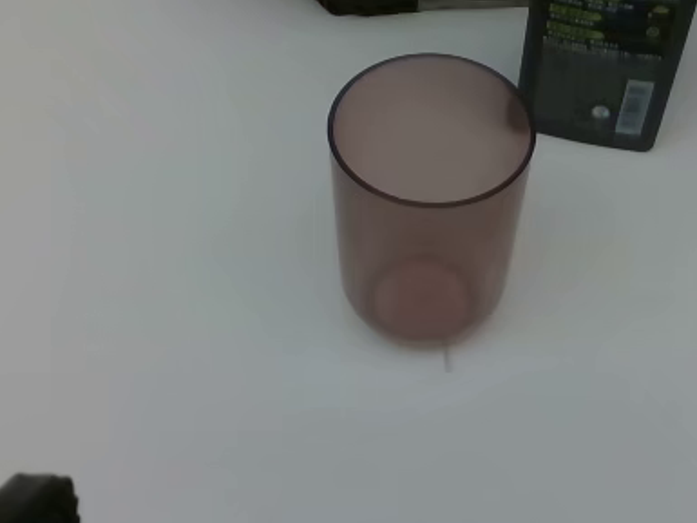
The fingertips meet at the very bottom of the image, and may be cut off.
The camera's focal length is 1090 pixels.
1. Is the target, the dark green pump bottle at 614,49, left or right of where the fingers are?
right
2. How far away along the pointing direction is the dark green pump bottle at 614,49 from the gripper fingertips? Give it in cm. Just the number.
33.0
